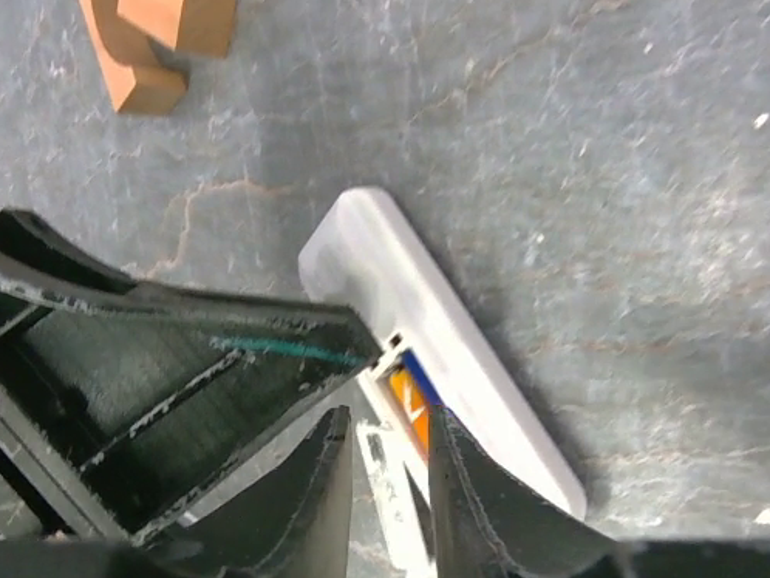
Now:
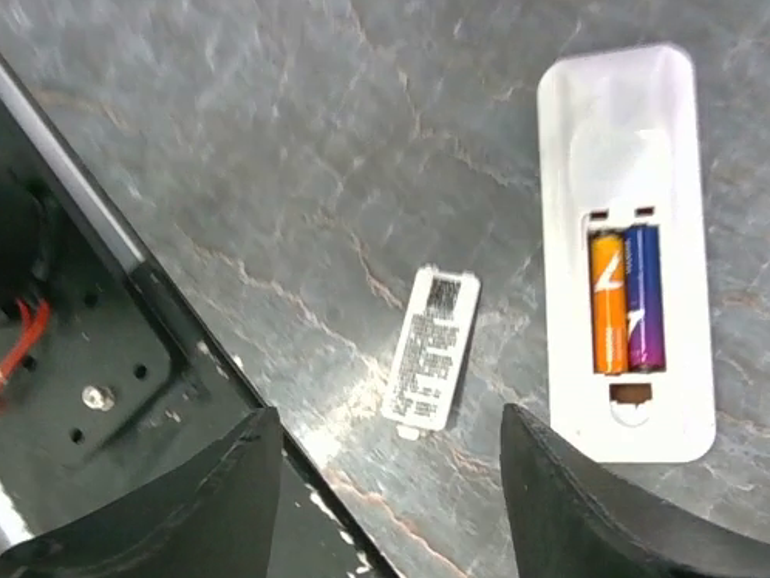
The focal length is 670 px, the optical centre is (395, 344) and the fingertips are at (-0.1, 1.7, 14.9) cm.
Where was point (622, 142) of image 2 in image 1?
[361, 291]
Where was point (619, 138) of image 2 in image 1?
[356, 290]
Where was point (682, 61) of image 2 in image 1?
[359, 194]
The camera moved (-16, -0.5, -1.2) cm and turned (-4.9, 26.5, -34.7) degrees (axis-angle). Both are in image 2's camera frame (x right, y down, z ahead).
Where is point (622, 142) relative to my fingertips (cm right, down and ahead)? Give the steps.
Same point in image 1: (361, 291)
Lens distortion: small
With the camera's turn undone = (361, 291) rotated by (4.9, -26.5, 34.7) degrees = (100, 113)
Shift in x = 100 − 622 = -522 px
Pixels from centre = 100 − 395 = -295 px
Depth = (focal length × move right − pixels from centre × move ahead) ÷ shift = (670 × (-16) − (-295) × (-1.2)) ÷ (-522) = (-10720 − 354) ÷ (-522) = -11074 ÷ (-522) = 21.2 cm
Right of the camera = (x − centre x) × depth ÷ focal length = (622 − 395) × 21.2 ÷ 670 = 7.2 cm
Down from the camera = (y − centre y) × depth ÷ focal length = (142 − 344) × 21.2 ÷ 670 = -6.4 cm
From the fingertips = (right, down, depth) − fingertips = (7.2, -6.4, 21.2) − (-0.1, 1.7, 14.9) = (7.3, -8.1, 6.3) cm
Is that point where the fingertips would close? no
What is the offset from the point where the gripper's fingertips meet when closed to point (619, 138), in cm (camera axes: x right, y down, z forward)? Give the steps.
Same point in image 1: (356, 290)
Lens distortion: small
With the camera's turn undone = (356, 290) rotated by (4.9, -26.5, 34.7) degrees = (96, 108)
Shift in x = 96 − 619 = -523 px
Pixels from centre = 96 − 395 = -299 px
Depth = (focal length × move right − pixels from centre × move ahead) ÷ shift = (670 × (-16) − (-299) × (-1.2)) ÷ (-523) = (-10720 − 358.8) ÷ (-523) = -11078.8 ÷ (-523) = 21.2 cm
Right of the camera = (x − centre x) × depth ÷ focal length = (619 − 395) × 21.2 ÷ 670 = 7.1 cm
Down from the camera = (y − centre y) × depth ÷ focal length = (138 − 344) × 21.2 ÷ 670 = -6.5 cm
From the fingertips = (right, down, depth) − fingertips = (7.1, -6.5, 21.2) − (-0.1, 1.7, 14.9) = (7.2, -8.2, 6.3) cm
Is that point where the fingertips would close? no
